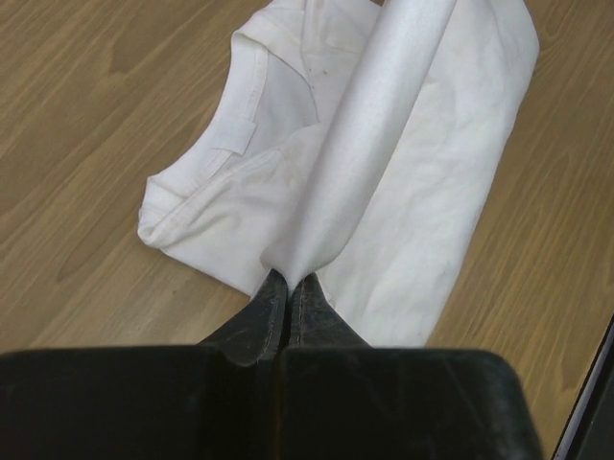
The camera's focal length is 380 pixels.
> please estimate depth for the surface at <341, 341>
78 mm
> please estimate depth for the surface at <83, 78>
275 mm
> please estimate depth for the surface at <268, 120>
295 mm
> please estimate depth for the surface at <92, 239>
260 mm
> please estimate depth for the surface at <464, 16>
243 mm
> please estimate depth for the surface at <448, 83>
235 mm
